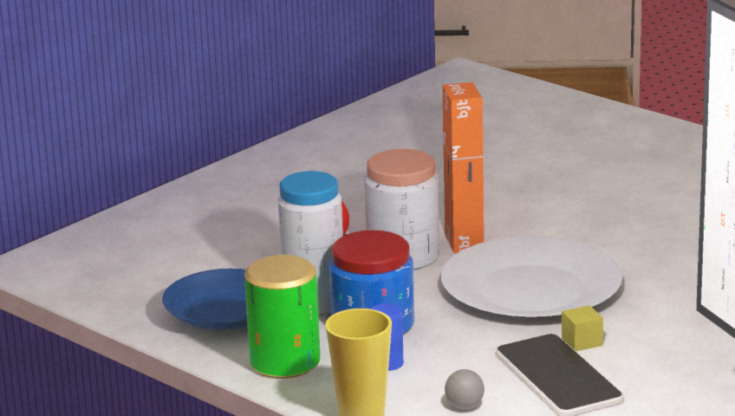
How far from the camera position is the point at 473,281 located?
2.383m

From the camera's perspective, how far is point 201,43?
2.735m

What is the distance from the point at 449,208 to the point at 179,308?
0.343 metres

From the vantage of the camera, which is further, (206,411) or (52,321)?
(206,411)

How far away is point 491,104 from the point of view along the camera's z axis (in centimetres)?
288.2

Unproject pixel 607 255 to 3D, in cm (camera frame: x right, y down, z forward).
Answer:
(26.9, 5.3, 240.4)

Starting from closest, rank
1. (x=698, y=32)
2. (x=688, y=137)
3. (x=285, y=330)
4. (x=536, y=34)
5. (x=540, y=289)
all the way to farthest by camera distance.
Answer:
(x=285, y=330), (x=540, y=289), (x=688, y=137), (x=536, y=34), (x=698, y=32)

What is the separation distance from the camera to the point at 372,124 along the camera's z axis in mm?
2831

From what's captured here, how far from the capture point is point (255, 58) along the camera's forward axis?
2.817m

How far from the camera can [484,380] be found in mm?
2191

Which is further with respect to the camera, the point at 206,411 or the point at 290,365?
the point at 206,411

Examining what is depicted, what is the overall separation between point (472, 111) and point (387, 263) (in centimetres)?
25.0

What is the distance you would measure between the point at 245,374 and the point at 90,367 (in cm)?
56.8

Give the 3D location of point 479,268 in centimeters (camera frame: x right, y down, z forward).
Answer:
(12.6, 6.8, 240.8)

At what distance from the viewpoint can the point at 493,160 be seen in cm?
270.8

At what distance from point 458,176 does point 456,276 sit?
122 mm

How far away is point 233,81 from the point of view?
2797 millimetres
